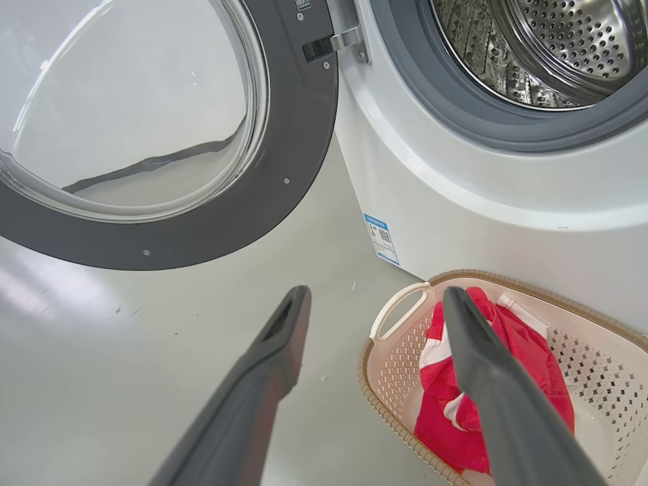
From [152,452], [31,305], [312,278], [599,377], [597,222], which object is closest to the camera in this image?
[597,222]

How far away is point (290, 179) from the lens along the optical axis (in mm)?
455

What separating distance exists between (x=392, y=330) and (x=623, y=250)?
25.4 cm

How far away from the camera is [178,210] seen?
36.2cm

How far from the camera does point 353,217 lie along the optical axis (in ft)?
2.85

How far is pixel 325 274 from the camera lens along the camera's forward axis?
2.426 feet

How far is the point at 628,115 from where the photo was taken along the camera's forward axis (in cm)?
21.6

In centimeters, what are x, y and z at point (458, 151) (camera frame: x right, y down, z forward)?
(15.7, -10.7, 37.4)

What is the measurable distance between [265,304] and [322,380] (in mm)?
247

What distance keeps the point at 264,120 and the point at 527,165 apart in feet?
0.96

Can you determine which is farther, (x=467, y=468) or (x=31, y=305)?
(x=31, y=305)

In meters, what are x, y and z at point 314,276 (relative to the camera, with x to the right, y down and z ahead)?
(-0.021, 0.073, 0.750)

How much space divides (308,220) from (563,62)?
66.5cm

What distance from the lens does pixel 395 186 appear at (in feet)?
1.59

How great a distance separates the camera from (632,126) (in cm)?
22.4

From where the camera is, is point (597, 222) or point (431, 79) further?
point (431, 79)

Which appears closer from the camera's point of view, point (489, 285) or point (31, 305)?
point (489, 285)

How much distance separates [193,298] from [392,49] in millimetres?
721

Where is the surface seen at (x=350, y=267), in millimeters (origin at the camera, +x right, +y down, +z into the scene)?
(58, 54, 726)

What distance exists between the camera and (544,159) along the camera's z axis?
0.964 feet

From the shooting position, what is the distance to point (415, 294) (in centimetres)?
45.4

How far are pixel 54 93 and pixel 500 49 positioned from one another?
0.58 meters

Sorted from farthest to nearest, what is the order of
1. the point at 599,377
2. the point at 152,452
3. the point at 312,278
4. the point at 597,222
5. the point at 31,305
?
the point at 31,305, the point at 312,278, the point at 152,452, the point at 599,377, the point at 597,222
